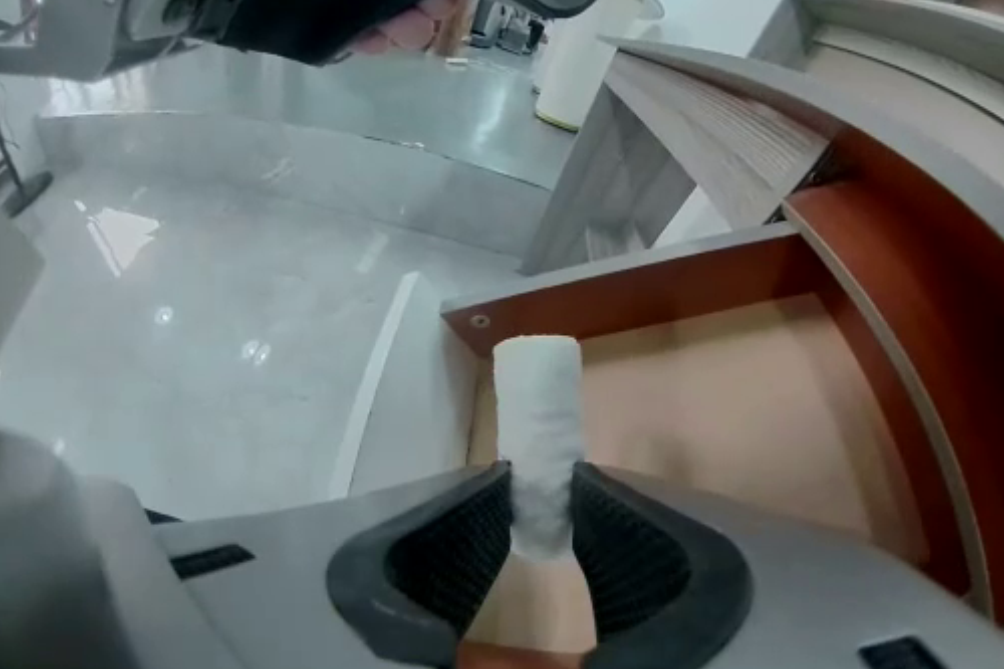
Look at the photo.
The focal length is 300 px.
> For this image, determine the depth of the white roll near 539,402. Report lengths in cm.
roughly 10.9 centimetres
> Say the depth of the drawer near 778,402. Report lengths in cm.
roughly 13.4 centimetres
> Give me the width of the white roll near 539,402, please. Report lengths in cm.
roughly 3.3 centimetres
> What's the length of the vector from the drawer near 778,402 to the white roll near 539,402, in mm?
roughly 130 millimetres
